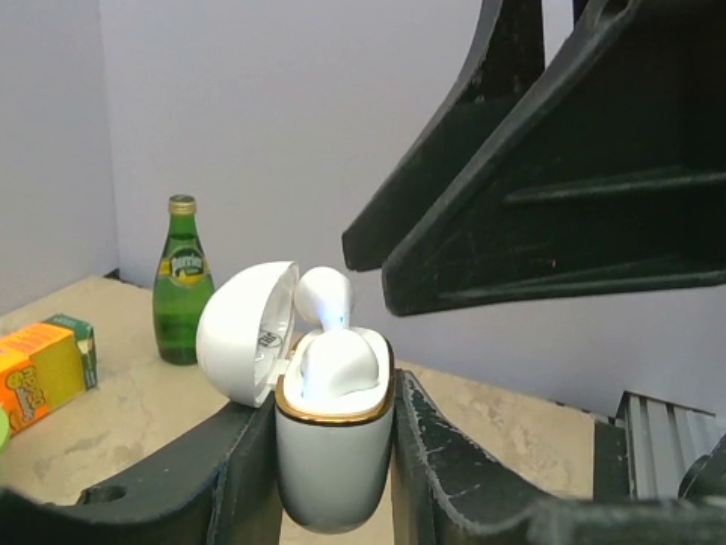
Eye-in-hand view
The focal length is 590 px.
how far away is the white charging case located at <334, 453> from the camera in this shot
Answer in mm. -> 101
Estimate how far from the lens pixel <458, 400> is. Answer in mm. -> 648
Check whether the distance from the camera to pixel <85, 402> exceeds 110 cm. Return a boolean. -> false
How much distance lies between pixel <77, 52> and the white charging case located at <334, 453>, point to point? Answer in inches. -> 31.4
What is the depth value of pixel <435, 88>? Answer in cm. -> 64.4
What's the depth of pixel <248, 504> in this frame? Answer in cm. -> 8.7
